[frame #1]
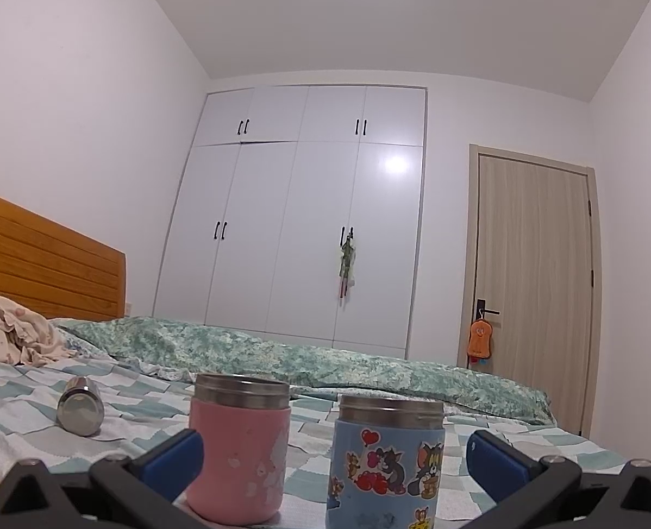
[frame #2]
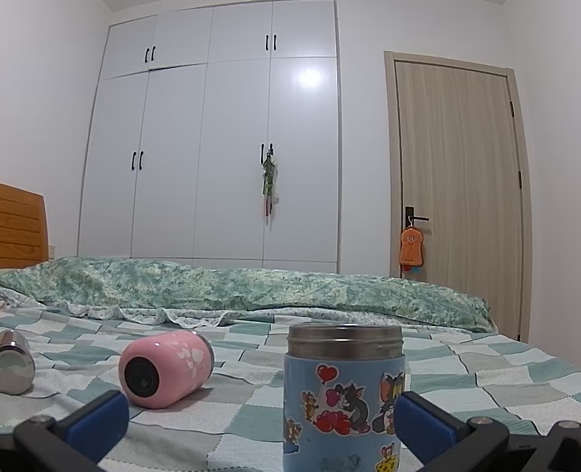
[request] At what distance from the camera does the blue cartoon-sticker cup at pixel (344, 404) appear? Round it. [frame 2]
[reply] It's 22 cm away.
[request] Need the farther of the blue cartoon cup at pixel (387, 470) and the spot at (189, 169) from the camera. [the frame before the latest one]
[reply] The spot at (189, 169) sits farther back.
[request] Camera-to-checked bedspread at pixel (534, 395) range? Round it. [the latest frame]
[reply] The checked bedspread at pixel (534, 395) sits about 41 cm away.
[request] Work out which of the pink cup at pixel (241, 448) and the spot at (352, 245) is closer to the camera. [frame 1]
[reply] The pink cup at pixel (241, 448) is closer.
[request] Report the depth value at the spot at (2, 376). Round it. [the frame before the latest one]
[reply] It's roughly 62 cm from the lens.
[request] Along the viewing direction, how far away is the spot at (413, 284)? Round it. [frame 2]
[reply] I'd estimate 129 cm.
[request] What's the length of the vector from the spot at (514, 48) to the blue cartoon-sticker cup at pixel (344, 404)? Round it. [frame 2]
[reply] I get 314 cm.
